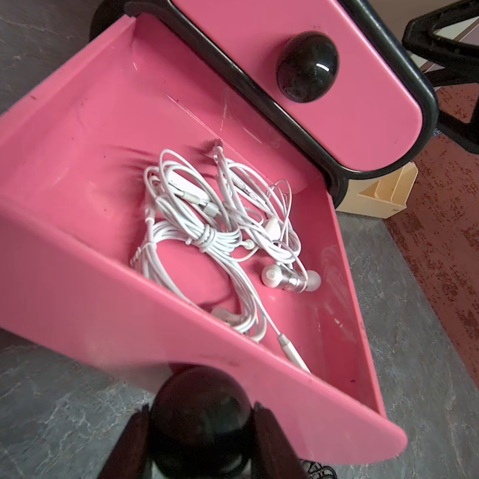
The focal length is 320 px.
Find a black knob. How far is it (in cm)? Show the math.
Location: (307, 66)
Edge pixels: (280, 59), (336, 75)
Span in pixels = √((336 - 280)² + (75 - 59)²) = 58 px
Real span ≈ 3.0 cm
Depth = focal length × real span / span in pixels = 320 × 3.0 / 58 = 16.6 cm
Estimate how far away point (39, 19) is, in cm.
28.9
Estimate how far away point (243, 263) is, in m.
0.18
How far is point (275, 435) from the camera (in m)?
0.08
